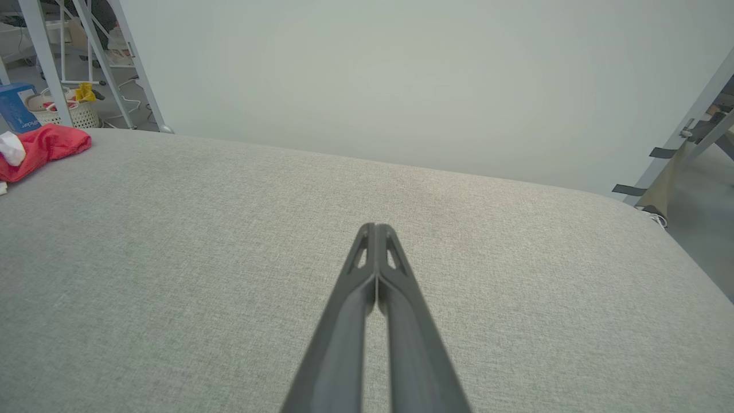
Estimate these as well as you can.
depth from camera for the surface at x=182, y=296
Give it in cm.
23.6 centimetres

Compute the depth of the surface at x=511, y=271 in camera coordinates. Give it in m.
0.282 metres

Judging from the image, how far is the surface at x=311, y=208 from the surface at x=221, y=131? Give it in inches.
22.2 inches

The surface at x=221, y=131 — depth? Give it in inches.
29.6 inches

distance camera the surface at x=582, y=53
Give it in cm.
46.4 centimetres

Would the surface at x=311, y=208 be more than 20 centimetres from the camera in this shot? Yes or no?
Yes

